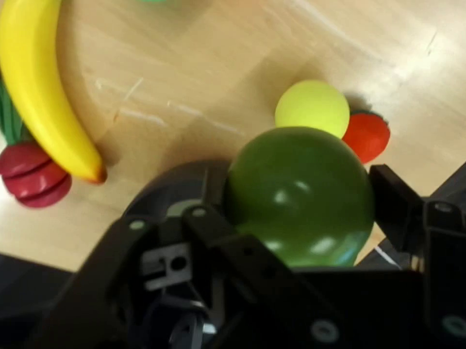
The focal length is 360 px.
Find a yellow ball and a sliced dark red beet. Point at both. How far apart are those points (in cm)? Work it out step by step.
Yellow ball: at (312, 107), depth ≈ 27.3 cm
Sliced dark red beet: at (51, 197), depth ≈ 31.7 cm
Difference across the image ≈ 23.5 cm
Depth difference = 31.7 − 27.3 = 4.4 cm
Distance = √(difference across the image² + depth difference²) = √(23.5² + 4.4²) = 23.9 cm
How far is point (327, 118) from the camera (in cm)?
27.4
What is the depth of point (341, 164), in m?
0.14
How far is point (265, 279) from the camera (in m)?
0.08
